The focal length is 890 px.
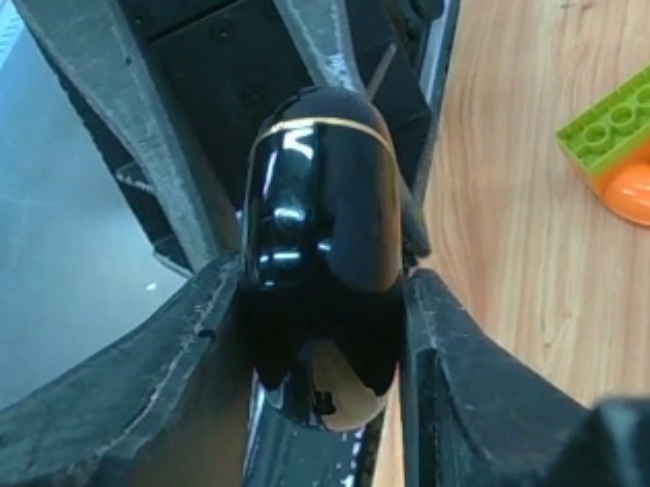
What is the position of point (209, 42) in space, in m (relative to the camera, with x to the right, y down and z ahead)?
(-0.029, -0.050, 0.219)

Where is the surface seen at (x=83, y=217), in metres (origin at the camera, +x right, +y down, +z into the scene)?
(-0.175, -0.020, 0.655)

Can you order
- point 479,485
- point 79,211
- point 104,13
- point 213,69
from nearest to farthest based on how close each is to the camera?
point 479,485, point 104,13, point 213,69, point 79,211

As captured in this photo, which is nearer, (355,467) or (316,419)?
(316,419)

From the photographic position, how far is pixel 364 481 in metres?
0.439

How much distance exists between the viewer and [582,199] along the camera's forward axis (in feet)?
1.503

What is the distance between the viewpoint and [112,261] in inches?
24.10

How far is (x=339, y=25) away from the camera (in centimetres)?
17.9

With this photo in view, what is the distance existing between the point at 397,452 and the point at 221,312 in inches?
13.21

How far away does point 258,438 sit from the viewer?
478 mm

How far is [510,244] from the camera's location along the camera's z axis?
46.5cm

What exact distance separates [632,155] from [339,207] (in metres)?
0.345

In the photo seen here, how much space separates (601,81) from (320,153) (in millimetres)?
406

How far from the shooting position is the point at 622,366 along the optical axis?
40.3 cm

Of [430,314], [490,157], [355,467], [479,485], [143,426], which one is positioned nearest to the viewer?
[479,485]

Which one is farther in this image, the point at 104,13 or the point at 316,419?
the point at 104,13

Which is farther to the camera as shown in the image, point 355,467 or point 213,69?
point 355,467

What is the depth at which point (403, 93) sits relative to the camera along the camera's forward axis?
8.94 inches

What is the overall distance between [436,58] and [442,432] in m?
0.507

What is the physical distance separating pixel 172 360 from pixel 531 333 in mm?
355

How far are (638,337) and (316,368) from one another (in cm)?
31.3

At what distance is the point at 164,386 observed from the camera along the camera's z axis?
9.3 centimetres

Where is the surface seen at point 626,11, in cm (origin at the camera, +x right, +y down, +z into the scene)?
(18.0, -13.8, 51.0)
